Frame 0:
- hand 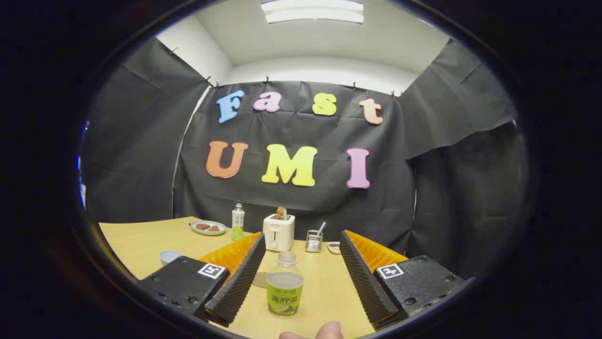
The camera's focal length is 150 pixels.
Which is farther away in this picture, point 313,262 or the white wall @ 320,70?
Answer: white wall @ 320,70
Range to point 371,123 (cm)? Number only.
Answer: 90.5
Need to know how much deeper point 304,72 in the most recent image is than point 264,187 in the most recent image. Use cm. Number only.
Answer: 23.6
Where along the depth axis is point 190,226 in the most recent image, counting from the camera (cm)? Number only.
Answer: 60.3
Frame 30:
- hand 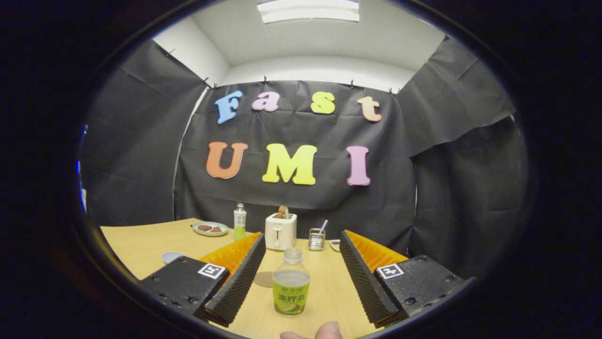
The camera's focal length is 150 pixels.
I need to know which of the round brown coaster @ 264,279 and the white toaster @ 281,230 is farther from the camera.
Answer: white toaster
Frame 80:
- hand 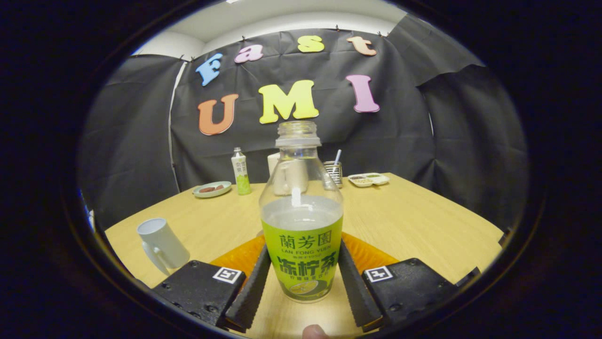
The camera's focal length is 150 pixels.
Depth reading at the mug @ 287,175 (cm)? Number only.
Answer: 10.0
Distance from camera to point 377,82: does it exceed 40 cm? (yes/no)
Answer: yes
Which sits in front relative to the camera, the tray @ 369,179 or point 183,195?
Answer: tray @ 369,179
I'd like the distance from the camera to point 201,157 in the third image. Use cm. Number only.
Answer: 78.7
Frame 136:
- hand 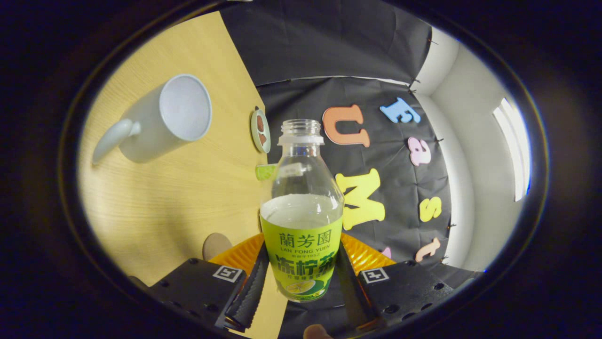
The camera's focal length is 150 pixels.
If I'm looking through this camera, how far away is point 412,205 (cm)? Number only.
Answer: 71.1
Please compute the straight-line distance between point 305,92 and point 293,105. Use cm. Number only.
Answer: 14.5
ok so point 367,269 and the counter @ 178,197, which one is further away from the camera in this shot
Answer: counter @ 178,197
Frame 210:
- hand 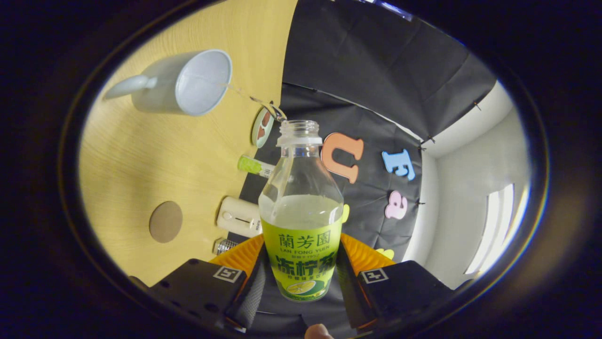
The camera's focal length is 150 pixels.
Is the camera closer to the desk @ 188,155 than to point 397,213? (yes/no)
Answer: yes
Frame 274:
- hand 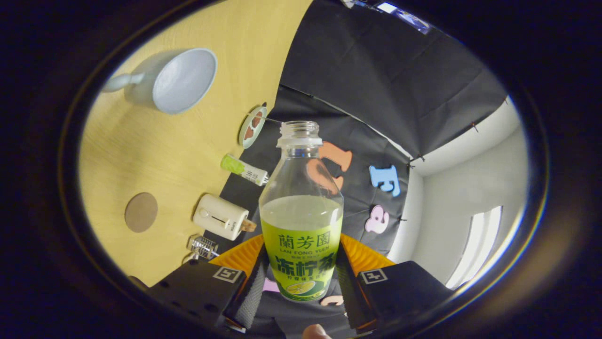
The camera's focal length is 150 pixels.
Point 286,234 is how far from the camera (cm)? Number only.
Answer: 8.6
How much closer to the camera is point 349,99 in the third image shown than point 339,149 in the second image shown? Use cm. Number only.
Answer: 23.1
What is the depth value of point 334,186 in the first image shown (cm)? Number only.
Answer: 83.3
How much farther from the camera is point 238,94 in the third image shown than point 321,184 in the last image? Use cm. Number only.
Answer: 60.8
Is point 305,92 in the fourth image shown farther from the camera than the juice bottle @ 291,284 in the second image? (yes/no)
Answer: yes
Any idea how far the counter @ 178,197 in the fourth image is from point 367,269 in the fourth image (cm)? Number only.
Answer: 25.6
